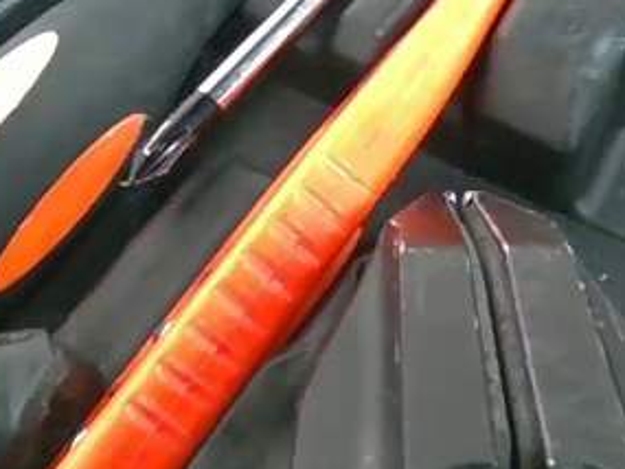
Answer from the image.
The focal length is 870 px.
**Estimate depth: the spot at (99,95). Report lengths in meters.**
0.116 m.

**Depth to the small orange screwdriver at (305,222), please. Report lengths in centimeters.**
10.0 cm.

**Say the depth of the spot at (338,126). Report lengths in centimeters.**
10.4 cm.

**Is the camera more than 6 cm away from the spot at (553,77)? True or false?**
True.

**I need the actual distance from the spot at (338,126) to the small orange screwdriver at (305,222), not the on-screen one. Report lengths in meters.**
0.013 m.

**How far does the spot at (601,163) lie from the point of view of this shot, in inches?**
4.6 in.

